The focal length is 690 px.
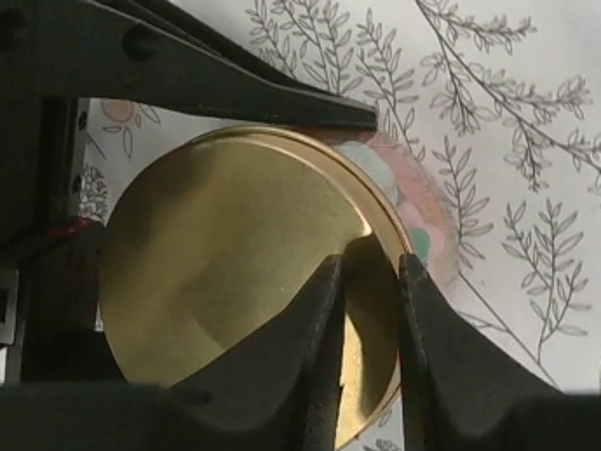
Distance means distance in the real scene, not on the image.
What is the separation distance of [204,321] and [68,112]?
0.07 m

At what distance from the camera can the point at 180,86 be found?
16.2 cm

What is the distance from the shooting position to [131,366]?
182 mm

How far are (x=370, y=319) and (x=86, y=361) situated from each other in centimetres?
10.8

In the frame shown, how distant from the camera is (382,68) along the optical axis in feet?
0.68

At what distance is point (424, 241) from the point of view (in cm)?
21.6

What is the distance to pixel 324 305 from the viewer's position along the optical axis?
0.374ft

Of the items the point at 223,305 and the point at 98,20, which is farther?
the point at 223,305

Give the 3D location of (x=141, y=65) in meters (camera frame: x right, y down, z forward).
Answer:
(-0.035, -0.036, 0.154)

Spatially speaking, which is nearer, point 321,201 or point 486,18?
point 321,201

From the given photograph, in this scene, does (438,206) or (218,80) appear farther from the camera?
(438,206)

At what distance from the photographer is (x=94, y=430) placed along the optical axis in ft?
0.12

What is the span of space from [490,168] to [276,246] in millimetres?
80

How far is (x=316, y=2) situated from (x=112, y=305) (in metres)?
0.11

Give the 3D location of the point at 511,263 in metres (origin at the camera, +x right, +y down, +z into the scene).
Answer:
(0.065, 0.012, 0.207)

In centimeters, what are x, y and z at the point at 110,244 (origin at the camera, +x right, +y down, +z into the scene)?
(-4.7, 0.4, 17.7)

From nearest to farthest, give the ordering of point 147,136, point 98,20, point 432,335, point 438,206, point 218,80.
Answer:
point 432,335, point 98,20, point 218,80, point 438,206, point 147,136

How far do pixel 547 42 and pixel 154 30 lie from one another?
0.11 m

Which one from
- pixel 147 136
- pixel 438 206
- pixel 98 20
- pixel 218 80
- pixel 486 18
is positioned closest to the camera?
pixel 98 20

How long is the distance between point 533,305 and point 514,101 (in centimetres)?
6.4

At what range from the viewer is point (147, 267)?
0.17 m

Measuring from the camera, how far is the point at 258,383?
8.2cm

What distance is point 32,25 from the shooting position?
0.13m
